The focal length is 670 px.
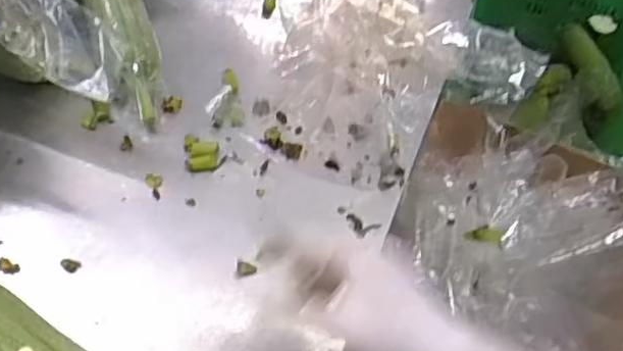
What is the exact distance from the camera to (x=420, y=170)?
2.863 ft

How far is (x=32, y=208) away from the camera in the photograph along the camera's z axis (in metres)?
0.605

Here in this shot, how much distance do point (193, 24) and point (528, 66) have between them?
0.343 metres

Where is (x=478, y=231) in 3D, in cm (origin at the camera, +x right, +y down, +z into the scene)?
(18.6, 6.7, 79.4)

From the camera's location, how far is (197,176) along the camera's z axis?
0.628 meters

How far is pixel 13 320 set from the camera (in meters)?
0.409

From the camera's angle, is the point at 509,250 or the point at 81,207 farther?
the point at 509,250

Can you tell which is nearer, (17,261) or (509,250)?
(17,261)

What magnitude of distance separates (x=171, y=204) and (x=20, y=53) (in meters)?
0.186

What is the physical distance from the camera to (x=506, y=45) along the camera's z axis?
2.321 feet

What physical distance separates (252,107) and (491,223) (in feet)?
1.026

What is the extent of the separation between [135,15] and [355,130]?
0.780 ft

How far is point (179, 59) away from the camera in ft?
2.341

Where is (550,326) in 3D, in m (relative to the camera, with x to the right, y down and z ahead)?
(0.260, 0.170, 0.770)

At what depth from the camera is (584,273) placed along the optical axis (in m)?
0.873

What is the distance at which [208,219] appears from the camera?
60.7cm

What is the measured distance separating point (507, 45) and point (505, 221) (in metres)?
0.199

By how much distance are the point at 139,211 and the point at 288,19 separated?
26.9 cm

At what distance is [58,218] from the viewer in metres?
0.599

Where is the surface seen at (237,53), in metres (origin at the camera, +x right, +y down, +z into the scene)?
(-0.081, -0.125, 0.713)
